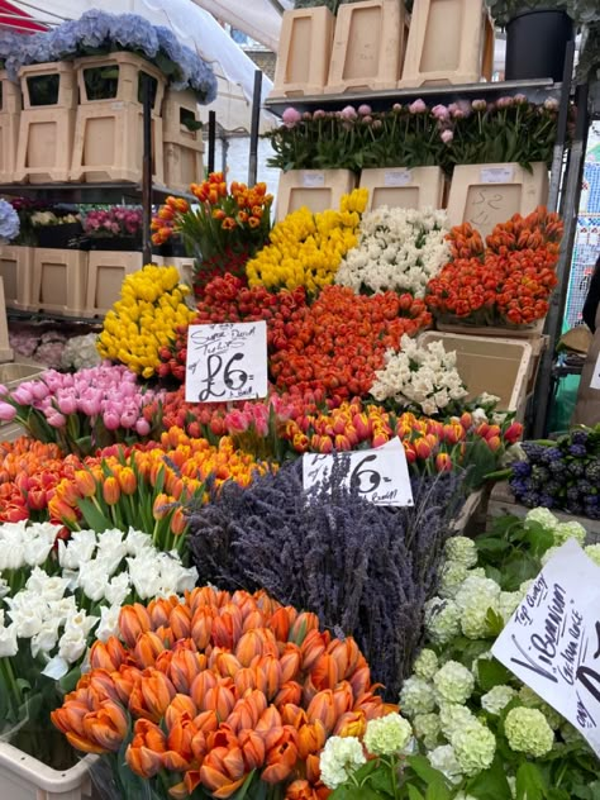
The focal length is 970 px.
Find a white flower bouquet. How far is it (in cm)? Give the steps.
Pixel: (396, 251)
Opposite edges: (336, 281), (448, 225)
Size in the image = sqrt((448 - 336)**2 + (281 - 225)**2) = 125 px
Physical size ~ 32.6 cm
Depth = focal length * physical size / size in the image = 970 * 32.6 / 125 = 253.0 cm
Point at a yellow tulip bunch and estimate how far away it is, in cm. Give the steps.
Pixel: (309, 247)
Opposite edges: (251, 285), (367, 198)
Size in the image = sqrt((367 - 251)**2 + (285 - 198)**2) = 145 px
Physical size ~ 37.6 cm
Depth = focal length * physical size / size in the image = 970 * 37.6 / 145 = 251.5 cm
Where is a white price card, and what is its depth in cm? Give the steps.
Pixel: (365, 472)
Opposite edges: (303, 465), (409, 479)
Size in the image = sqrt((409 - 303)**2 + (479 - 465)**2) = 107 px
Physical size ~ 17.4 cm
Depth = focal length * physical size / size in the image = 970 * 17.4 / 107 = 157.7 cm
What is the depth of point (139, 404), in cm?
194.7
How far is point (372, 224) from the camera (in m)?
2.61
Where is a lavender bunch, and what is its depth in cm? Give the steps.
Pixel: (333, 556)
Opposite edges: (189, 515), (434, 586)
Size in the image = sqrt((434 - 189)**2 + (586 - 515)**2) = 255 px
Physical size ~ 37.4 cm
Depth = focal length * physical size / size in the image = 970 * 37.4 / 255 = 142.3 cm
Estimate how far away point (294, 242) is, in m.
2.50
